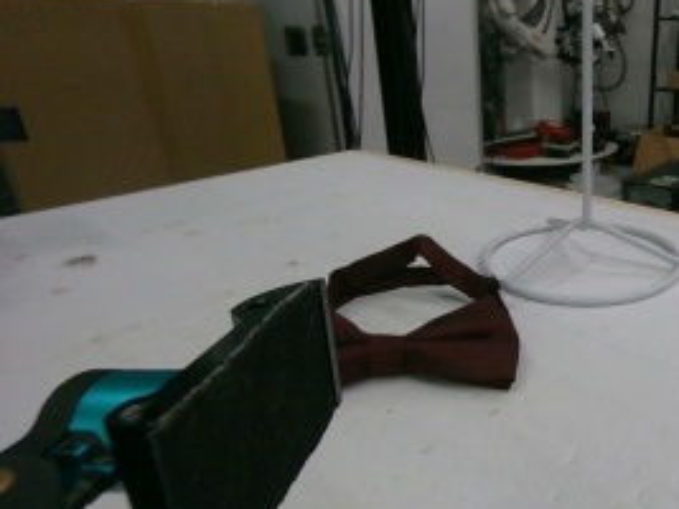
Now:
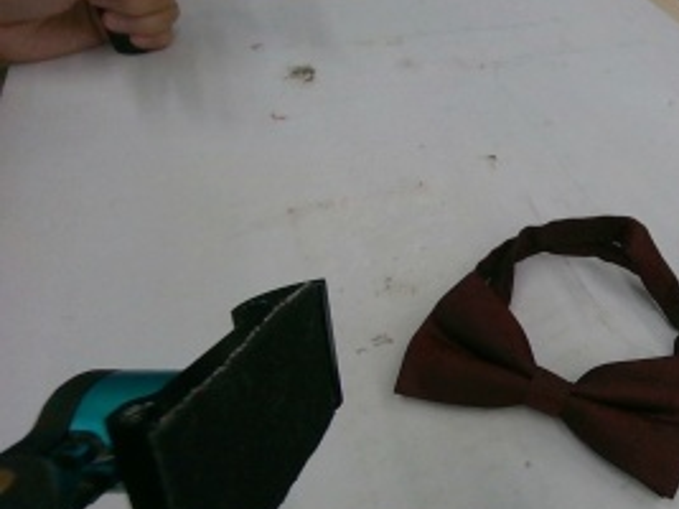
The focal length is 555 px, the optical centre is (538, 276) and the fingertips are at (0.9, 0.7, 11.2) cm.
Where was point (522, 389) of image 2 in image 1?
[363, 354]
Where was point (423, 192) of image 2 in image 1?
[233, 295]
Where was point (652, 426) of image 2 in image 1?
[479, 340]
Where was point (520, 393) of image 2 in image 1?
[363, 360]
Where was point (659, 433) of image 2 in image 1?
[486, 342]
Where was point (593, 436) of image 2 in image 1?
[435, 365]
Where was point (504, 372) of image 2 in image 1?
[343, 349]
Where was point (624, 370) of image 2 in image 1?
[443, 318]
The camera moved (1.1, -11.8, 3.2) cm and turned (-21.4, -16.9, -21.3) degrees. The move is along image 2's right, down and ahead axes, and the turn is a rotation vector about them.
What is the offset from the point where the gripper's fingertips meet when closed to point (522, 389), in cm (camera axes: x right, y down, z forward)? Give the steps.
In image 1: (363, 354)
Lens distortion: small
Corrected for the turn = (363, 354) rotated by (21.4, 16.9, 21.3) degrees = (550, 110)
Shift in y = 110 - 389 = -279 px
Pixels from centre = 110 - 276 = -166 px
Depth = (focal length * move down - pixels from centre * move ahead) / shift = (555 * (-11.8) - (-166) * 3.2) / (-279) = (-6549 - (-531.2)) / (-279) = -6017.8 / (-279) = 21.6 cm
Right of the camera = (x - centre x) * depth / focal length = (522 - 538) * 21.6 / 555 = -0.6 cm
Down from the camera = (y - centre y) * depth / focal length = (389 - 276) * 21.6 / 555 = 4.4 cm
Offset = (right, down, depth) - fingertips = (-0.6, 4.4, 21.6) - (0.9, 0.7, 11.2) = (-1.5, 3.7, 10.4) cm
Would the fingertips close on that exact spot? no
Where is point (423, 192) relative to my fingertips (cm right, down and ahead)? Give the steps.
In image 1: (233, 295)
Lens distortion: small
Corrected for the turn = (233, 295) rotated by (21.4, 16.9, 21.3) degrees = (454, 9)
Shift in y = 9 - 192 = -183 px
Pixels from centre = 9 - 276 = -267 px
Depth = (focal length * move down - pixels from centre * move ahead) / shift = (555 * (-11.8) - (-267) * 3.2) / (-183) = (-6549 - (-854.4)) / (-183) = -5694.6 / (-183) = 31.1 cm
Right of the camera = (x - centre x) * depth / focal length = (423 - 538) * 31.1 / 555 = -6.4 cm
Down from the camera = (y - centre y) * depth / focal length = (192 - 276) * 31.1 / 555 = -4.7 cm
Offset = (right, down, depth) - fingertips = (-6.4, -4.7, 31.1) - (0.9, 0.7, 11.2) = (-7.3, -5.4, 19.9) cm
Would the fingertips close on that exact spot? no
